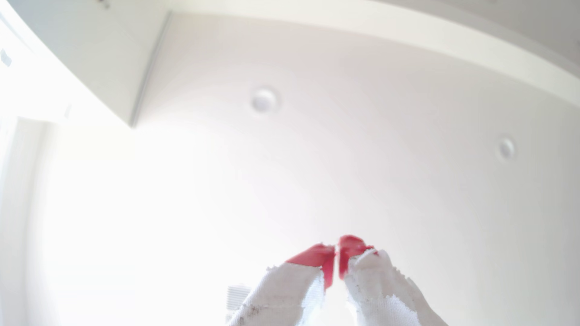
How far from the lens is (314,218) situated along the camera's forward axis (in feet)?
2.066

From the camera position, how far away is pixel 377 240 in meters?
0.626
